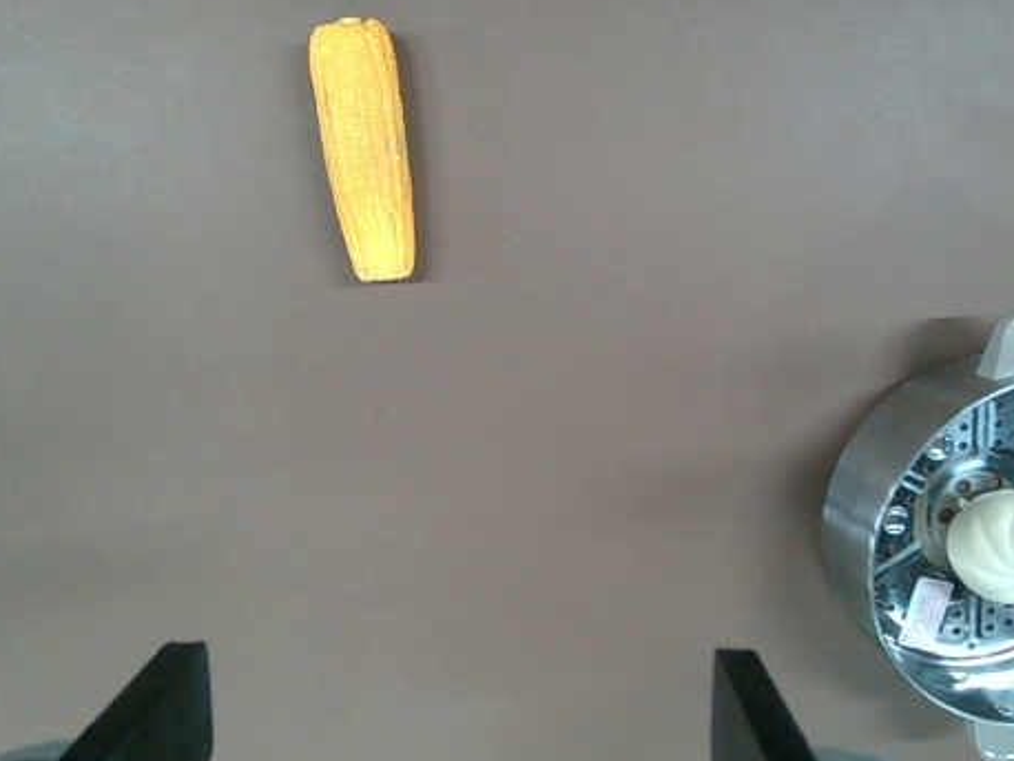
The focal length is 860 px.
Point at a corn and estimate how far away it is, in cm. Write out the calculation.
Pixel: (350, 49)
Edges: (346, 18), (387, 280)
Apparent size = √((387 − 346)² + (280 − 18)²) = 265 px
Actual size ≈ 15.4 cm
Depth = focal length × actual size / apparent size = 860 × 15.4 / 265 = 50.0 cm
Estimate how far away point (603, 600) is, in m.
0.613
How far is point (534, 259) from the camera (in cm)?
56.5
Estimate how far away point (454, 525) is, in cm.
59.6
